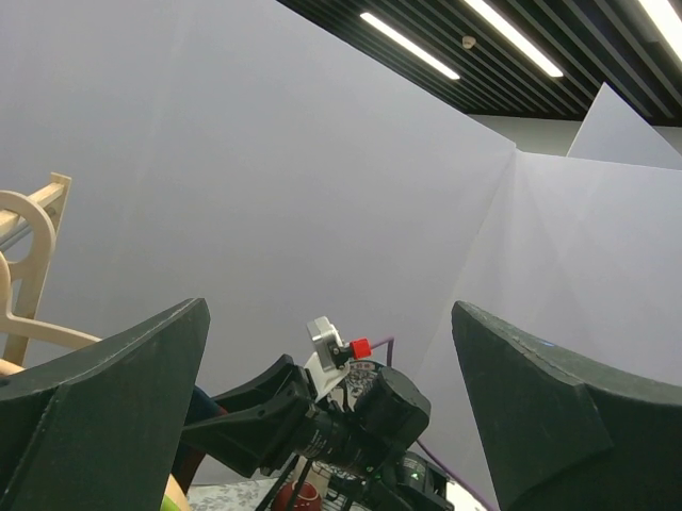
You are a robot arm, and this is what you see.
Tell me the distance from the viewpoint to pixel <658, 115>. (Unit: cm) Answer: approx. 321.3 centimeters
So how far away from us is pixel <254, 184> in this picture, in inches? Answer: approx. 31.3 inches
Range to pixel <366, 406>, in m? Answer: approx. 0.412 meters
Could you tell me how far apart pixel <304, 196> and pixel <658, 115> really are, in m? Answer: approx. 3.641 meters
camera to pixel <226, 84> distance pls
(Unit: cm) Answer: approx. 71.7 centimeters
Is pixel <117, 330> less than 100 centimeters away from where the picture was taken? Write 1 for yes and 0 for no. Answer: 1
